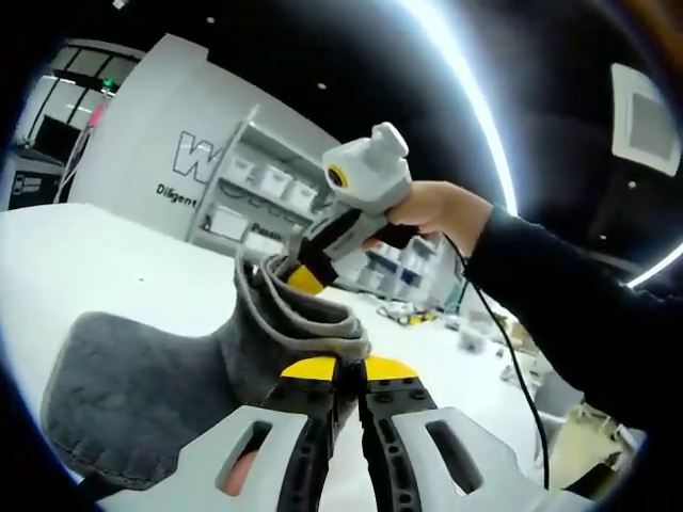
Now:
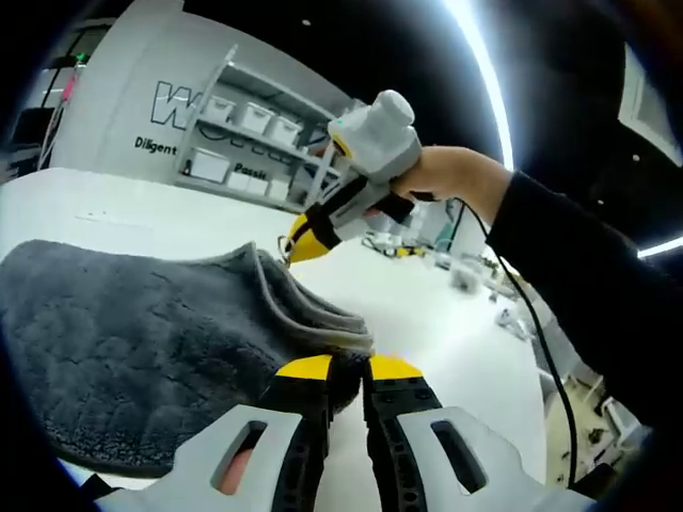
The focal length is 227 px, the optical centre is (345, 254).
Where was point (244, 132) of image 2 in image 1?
[263, 194]
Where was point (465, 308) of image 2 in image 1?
[471, 366]
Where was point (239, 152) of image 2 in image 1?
[257, 212]
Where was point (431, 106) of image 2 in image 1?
[438, 166]
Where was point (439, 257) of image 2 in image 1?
[448, 319]
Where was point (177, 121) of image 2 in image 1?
[199, 174]
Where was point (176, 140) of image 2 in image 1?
[197, 193]
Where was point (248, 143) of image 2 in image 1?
[265, 204]
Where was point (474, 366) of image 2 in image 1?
[474, 413]
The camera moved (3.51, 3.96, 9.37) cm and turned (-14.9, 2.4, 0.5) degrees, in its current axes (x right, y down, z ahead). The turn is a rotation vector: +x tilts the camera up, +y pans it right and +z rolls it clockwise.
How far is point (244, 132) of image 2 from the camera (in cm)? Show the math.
In image 1: (263, 194)
Lens distortion: too large to triangulate
Estimated depth ≈ 162.4 cm
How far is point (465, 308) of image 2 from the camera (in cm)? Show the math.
In image 1: (471, 366)
Lens distortion: too large to triangulate
Estimated depth ≈ 55.9 cm
